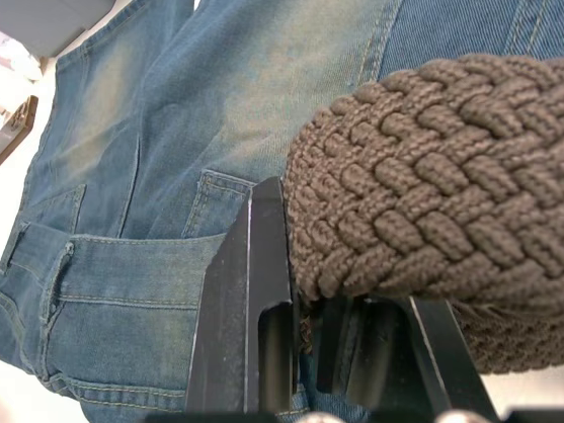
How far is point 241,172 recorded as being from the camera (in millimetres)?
246

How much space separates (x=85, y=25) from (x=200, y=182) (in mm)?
451

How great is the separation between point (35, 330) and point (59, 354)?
0.155 ft

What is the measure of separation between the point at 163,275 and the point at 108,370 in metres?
0.070

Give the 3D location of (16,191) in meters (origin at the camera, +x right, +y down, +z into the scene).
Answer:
(-0.366, -0.027, 0.534)

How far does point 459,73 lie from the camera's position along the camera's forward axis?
61 millimetres

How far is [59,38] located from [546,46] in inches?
25.83

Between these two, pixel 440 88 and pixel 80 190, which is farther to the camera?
pixel 80 190

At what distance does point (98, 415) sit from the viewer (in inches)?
9.83

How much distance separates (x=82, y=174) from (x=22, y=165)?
0.744 feet

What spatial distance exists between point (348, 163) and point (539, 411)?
0.040m

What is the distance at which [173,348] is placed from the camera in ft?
0.759

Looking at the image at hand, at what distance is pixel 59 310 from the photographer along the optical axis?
307 mm

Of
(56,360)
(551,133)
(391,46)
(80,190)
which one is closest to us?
(551,133)

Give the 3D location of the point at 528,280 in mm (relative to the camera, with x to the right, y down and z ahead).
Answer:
(33, 9, 53)

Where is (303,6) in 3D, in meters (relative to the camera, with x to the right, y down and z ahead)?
(0.014, -0.139, 0.264)

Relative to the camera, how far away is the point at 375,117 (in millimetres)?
63

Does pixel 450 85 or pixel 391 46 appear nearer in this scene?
pixel 450 85

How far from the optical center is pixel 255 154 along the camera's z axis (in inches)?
9.58

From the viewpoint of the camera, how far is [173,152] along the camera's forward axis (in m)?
0.302

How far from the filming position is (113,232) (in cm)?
31.7

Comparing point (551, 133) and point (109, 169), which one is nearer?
point (551, 133)

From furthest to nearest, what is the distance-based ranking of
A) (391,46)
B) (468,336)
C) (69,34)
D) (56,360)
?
(69,34) > (56,360) > (391,46) > (468,336)
